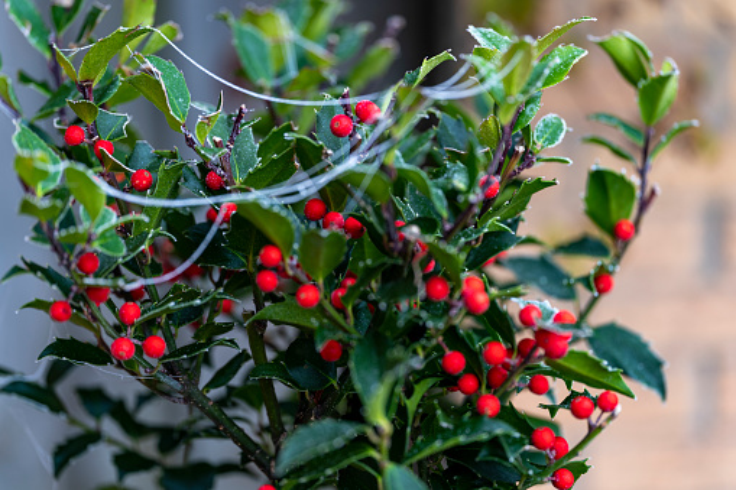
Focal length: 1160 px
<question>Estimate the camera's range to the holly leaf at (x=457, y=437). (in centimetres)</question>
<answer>Approximately 40.1cm.</answer>
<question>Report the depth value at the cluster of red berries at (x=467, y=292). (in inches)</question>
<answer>It's roughly 16.2in from the lens.</answer>
